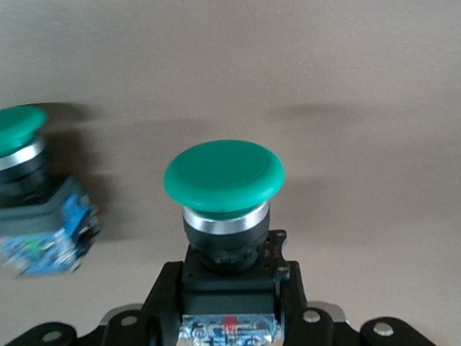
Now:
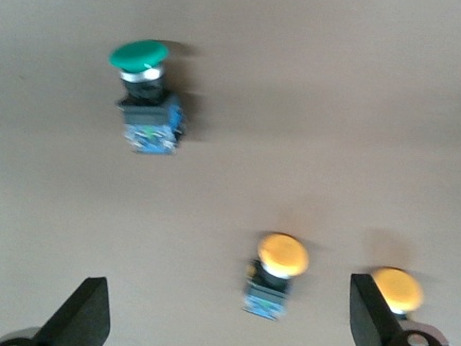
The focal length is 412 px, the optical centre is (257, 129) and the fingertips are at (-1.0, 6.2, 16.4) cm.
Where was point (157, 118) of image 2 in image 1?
[41, 223]
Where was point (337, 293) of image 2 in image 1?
out of view
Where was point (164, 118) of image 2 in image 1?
[54, 219]
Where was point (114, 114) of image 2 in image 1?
out of view
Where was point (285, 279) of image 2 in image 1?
out of view
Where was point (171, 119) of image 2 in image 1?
[68, 217]
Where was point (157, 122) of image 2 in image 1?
[42, 229]
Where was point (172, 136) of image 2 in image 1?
[70, 243]
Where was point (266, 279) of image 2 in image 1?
out of view
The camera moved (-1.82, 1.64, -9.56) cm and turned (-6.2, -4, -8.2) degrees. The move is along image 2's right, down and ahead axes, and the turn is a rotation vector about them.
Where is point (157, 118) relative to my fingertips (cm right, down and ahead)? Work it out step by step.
In image 1: (41, 223)
Lens distortion: small
Without the rotation = (41, 223) rotated by (6.2, 4, 8.2) degrees = (72, 147)
Disparity in x = 72 - 157 = -85 px
Pixels from centre = 72 - 257 = -185 px
Depth = (focal length × move right - pixels from centre × move ahead) / disparity = (412 × (-1.82) - (-185) × (-9.56)) / (-85) = (-749.84 - 1768.6) / (-85) = -2518.44 / (-85) = 29.6 cm
Right of the camera = (x - centre x) × depth / focal length = (157 - 257) × 29.6 / 412 = -7.2 cm
Down from the camera = (y - centre y) × depth / focal length = (118 - 129) × 29.6 / 412 = -0.8 cm
Offset = (right, down, depth) - fingertips = (-7.2, -0.8, 29.6) - (-1.0, 6.2, 16.4) = (-6.2, -7.0, 13.2) cm
Between the fingers? no
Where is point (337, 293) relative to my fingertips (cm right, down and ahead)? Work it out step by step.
In image 1: out of view, so can't triangulate
Depth ≈ 38.5 cm
Right of the camera = (x - centre x) × depth / focal length = (337 - 257) × 38.5 / 412 = 7.5 cm
Down from the camera = (y - centre y) × depth / focal length = (293 - 129) × 38.5 / 412 = 15.3 cm
Offset = (right, down, depth) - fingertips = (7.5, 15.3, 38.5) - (-1.0, 6.2, 16.4) = (8.5, 9.1, 22.1) cm
Between the fingers? no
